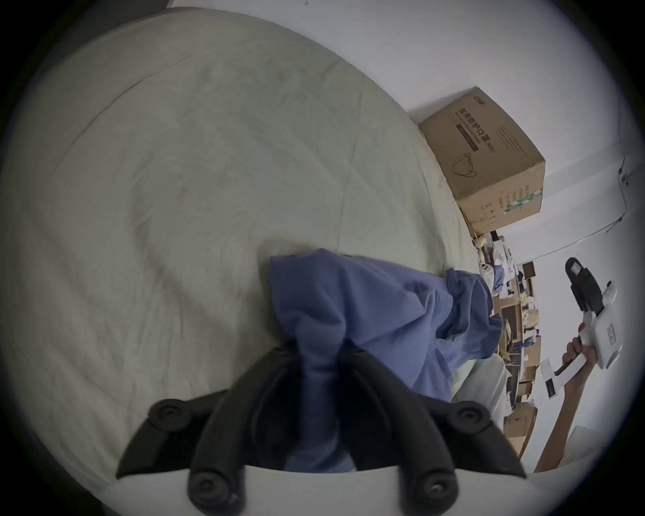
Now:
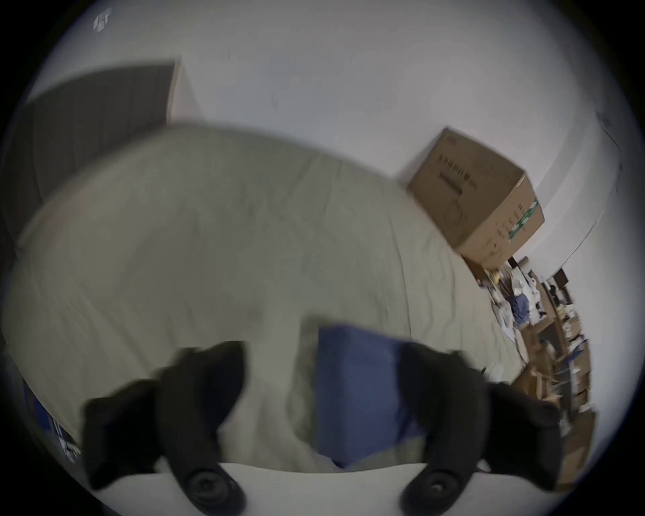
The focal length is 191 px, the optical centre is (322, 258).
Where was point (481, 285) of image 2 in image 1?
[473, 243]
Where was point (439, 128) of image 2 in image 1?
[468, 85]
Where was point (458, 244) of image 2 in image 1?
[460, 196]
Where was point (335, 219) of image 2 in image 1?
[371, 121]
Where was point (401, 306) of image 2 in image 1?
[433, 234]
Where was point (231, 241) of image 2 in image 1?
[258, 97]
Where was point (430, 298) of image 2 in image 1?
[448, 235]
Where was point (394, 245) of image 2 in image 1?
[421, 171]
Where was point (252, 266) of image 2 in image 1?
[290, 131]
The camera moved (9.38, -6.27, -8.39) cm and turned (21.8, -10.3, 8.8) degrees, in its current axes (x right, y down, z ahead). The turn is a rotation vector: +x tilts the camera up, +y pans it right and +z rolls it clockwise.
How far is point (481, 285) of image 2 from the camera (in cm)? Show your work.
Match in image 1: (473, 243)
Lens distortion: too large to triangulate
Estimated depth ≈ 63.2 cm
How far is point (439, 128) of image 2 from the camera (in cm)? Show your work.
Match in image 1: (468, 85)
Lens distortion: too large to triangulate
Estimated depth ≈ 81.5 cm
